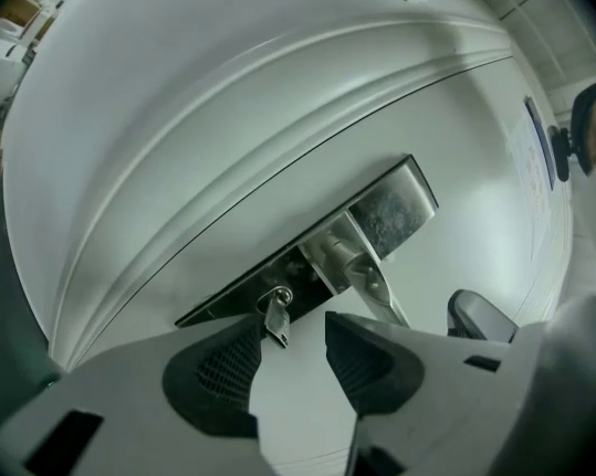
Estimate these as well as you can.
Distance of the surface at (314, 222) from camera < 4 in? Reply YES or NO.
NO
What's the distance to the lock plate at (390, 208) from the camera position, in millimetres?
150 mm
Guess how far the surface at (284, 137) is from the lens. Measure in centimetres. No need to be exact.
14 cm
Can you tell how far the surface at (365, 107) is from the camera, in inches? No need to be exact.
6 in
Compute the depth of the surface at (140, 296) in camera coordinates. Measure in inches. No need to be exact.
6 in
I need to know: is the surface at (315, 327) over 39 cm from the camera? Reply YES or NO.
NO
